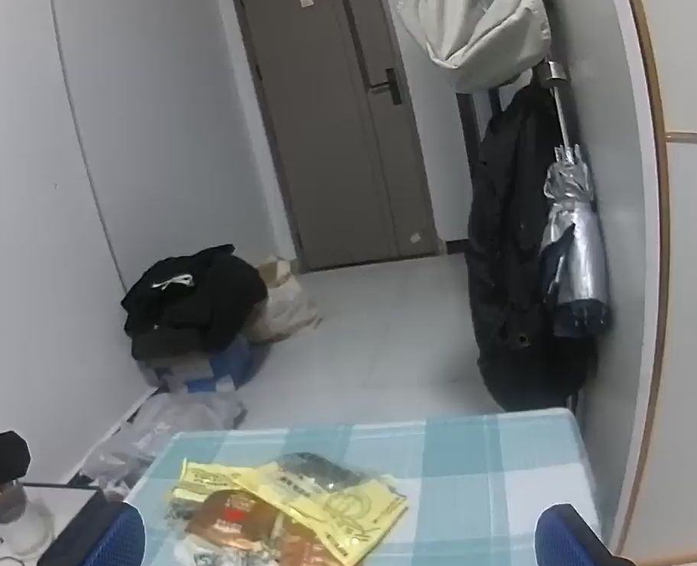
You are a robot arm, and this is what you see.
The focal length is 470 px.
Input: The spot at pixel (130, 530) closer than 0.036 m to the lens? True or false?
Output: False
Input: Who is nearer to the camera, the spot at pixel (303, 360) or the spot at pixel (84, 394)? Reply in plain English.
Output: Going with the spot at pixel (84, 394).
Input: What is the distance between the spot at pixel (303, 360) and the spot at pixel (84, 394), measured point to point? Reply in plain English.
Output: I get 0.77 m.
Input: Find out if the spot at pixel (340, 401) is farther than 2 m from the camera
True or false?
Output: False
Input: From the camera, how far is the spot at pixel (383, 372)? Reply in plain English.
Output: 1.47 m from the camera.
Input: What's the z-distance of the spot at pixel (39, 192) from the camera? Reply in plain English.
Output: 1.14 m.
